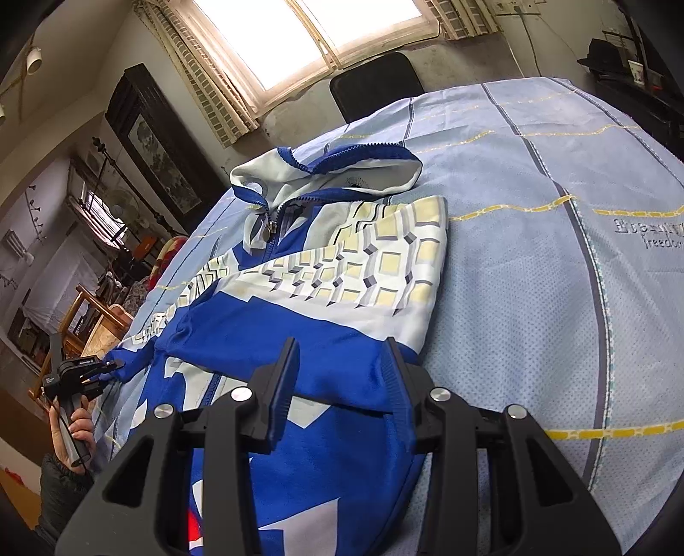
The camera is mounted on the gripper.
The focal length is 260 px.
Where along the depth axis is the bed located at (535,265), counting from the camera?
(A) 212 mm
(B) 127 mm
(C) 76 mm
(B)
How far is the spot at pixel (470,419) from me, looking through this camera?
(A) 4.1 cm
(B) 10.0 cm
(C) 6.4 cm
(C)
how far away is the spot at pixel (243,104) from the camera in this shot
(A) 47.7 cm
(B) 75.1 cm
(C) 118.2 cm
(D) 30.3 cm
(C)
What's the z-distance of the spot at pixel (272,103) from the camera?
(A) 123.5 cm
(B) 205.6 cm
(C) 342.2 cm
(A)
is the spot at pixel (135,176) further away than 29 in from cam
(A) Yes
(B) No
(A)
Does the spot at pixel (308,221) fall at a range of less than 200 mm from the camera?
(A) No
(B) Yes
(A)
